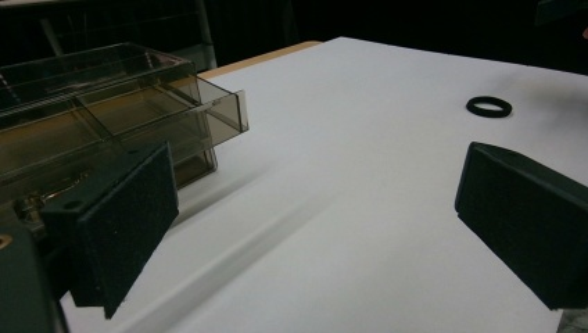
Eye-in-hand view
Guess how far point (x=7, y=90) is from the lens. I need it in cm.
Close to 26.7 cm.
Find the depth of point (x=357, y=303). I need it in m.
0.179 m or so.
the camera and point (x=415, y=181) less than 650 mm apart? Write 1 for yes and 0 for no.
1
